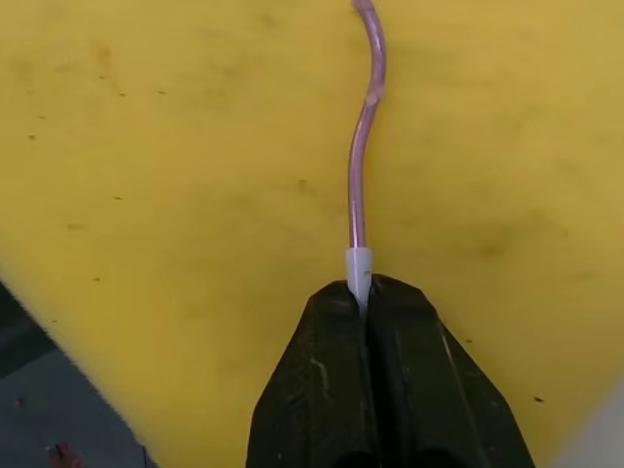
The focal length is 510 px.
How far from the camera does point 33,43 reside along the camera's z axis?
11.5 cm

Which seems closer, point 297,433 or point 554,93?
point 297,433

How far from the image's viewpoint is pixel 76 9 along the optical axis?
0.382 feet

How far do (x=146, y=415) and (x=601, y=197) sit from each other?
0.336 ft

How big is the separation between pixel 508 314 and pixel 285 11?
8.2 centimetres

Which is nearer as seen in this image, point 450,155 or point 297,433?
point 297,433

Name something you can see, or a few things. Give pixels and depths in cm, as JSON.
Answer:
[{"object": "pink candle", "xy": [365, 125], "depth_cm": 10.8}]

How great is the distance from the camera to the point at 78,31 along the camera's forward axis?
11.6 cm

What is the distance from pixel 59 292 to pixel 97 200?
2.0 centimetres

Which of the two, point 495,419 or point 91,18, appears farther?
point 91,18

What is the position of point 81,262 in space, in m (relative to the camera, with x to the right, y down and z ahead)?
(-0.047, 0.006, 0.104)

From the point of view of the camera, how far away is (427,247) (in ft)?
0.34

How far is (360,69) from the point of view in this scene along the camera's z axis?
0.11 m

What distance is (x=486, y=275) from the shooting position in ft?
0.34

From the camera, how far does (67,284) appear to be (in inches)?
4.03

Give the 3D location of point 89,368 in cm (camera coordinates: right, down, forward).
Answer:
(-4.4, 2.7, 10.0)

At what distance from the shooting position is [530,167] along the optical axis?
0.353 ft

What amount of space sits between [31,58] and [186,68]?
0.115ft
